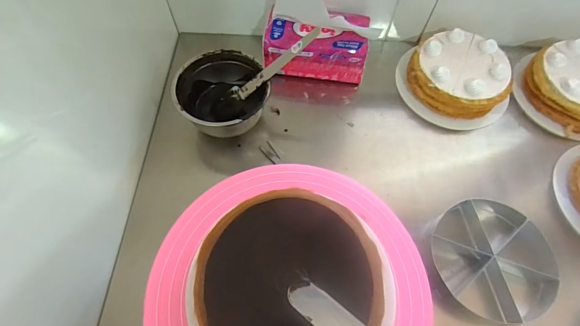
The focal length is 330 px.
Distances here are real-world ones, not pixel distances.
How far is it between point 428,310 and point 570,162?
41.9 cm

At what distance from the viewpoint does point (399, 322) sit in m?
0.341

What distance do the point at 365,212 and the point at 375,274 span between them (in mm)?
94

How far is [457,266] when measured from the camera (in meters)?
0.495

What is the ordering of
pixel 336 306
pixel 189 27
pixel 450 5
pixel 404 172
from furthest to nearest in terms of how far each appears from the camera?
1. pixel 189 27
2. pixel 450 5
3. pixel 404 172
4. pixel 336 306

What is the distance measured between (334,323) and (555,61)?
2.069ft

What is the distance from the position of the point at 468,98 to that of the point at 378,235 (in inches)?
13.37

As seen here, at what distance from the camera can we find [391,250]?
37.5 centimetres

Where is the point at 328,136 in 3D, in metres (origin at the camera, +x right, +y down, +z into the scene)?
(0.071, -0.049, 0.606)

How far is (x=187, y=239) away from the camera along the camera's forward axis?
14.88 inches

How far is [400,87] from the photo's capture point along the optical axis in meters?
0.656

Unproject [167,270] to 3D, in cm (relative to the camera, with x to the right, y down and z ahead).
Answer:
(-13.3, 11.7, 36.0)

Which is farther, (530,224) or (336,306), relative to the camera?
(530,224)

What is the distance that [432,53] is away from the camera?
61.7cm

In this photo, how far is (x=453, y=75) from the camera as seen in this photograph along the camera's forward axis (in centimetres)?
59.6

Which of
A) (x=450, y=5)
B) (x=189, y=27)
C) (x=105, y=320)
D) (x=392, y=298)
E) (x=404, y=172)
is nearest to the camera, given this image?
(x=392, y=298)

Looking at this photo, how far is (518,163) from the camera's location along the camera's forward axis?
589mm

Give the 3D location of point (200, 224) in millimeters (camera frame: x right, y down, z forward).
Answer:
(-104, 72, 387)

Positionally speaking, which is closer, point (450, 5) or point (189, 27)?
point (450, 5)

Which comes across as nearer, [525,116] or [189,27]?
[525,116]

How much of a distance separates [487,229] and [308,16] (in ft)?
1.573

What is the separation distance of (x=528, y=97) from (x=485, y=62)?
0.380ft

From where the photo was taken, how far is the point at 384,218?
392 mm
